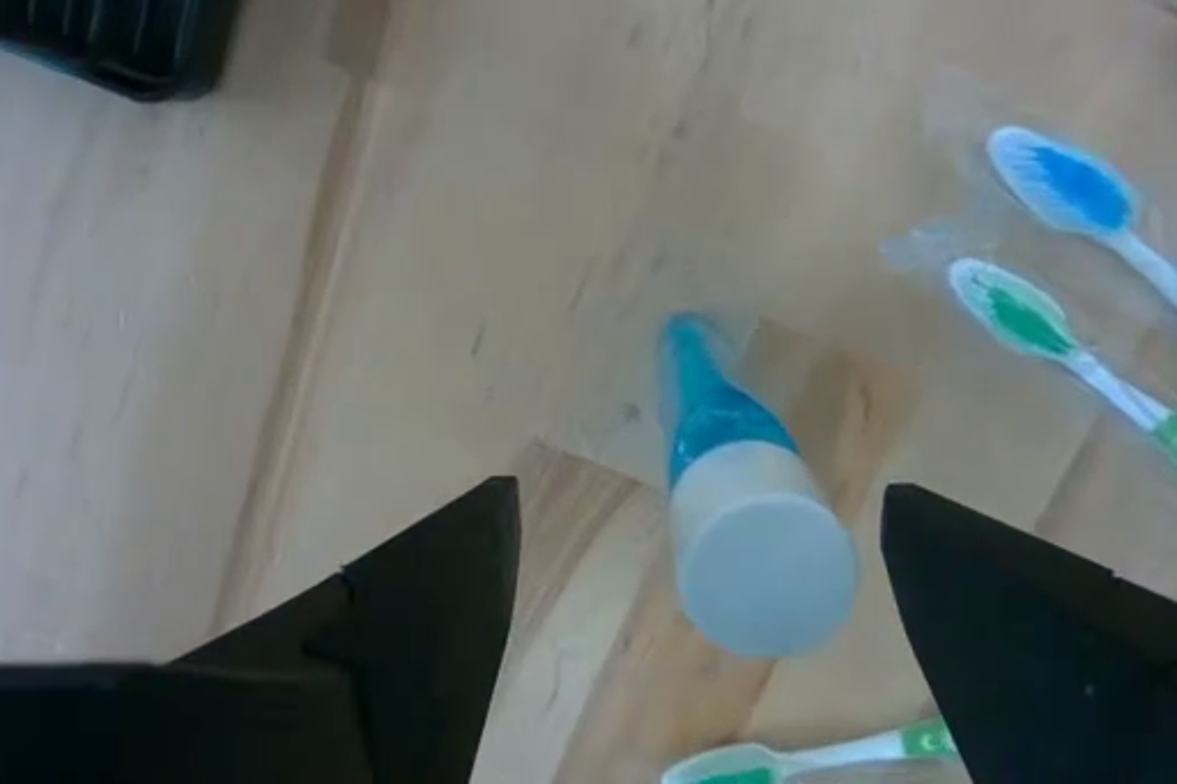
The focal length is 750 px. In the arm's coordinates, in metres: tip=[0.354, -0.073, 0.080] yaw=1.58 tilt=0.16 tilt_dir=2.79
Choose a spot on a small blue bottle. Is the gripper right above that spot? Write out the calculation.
Small blue bottle: pixel (734, 509)
Where the gripper would land: (705, 510)
Error right in the image: about 0.001 m
Error up in the image: about 0.007 m
Image right, in the arm's axes = (cos(yaw), sin(yaw)) = (cos(1.58), sin(1.58)) = (-0.009, 1.000)
Image up, in the arm's axes = (-sin(yaw), cos(yaw)) = (-1.000, -0.009)
Move = error right * image right + error up * image up = 0.001 * (-0.009, 1.000) + 0.007 * (-1.000, -0.009) = (-0.007, 0.001) m
New position = tip + move = (0.354, -0.073) + (-0.007, 0.001) = (0.347, -0.072) m
Distance to move = sqrt((-0.007)^2 + 0.001^2) = 0.007 m
Lined up (within 0.02 m)? 0.007 < 0.02, so yes
